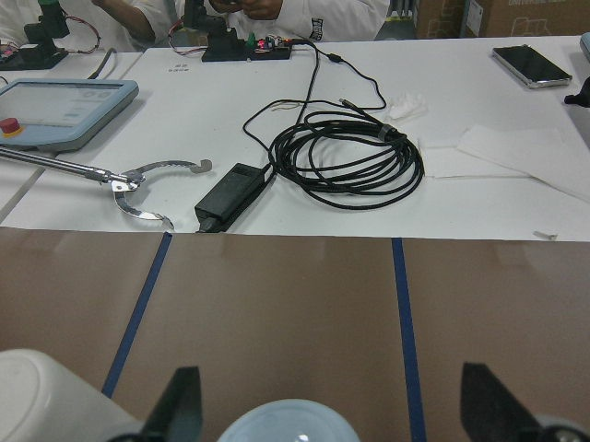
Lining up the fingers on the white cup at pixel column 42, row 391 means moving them 112 mm to the left and 11 mm down.
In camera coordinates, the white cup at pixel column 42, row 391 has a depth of 169 mm.
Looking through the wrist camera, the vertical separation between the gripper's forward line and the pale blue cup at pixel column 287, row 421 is 17 mm down.
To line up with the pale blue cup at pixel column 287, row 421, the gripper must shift left.
